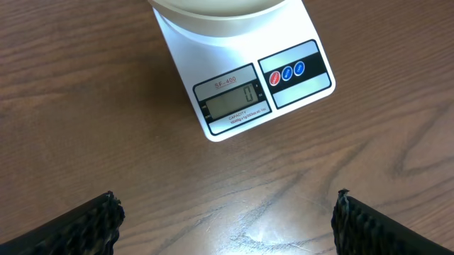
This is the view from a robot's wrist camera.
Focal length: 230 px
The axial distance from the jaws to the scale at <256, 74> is 16.7 cm.
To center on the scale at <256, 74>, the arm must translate right.
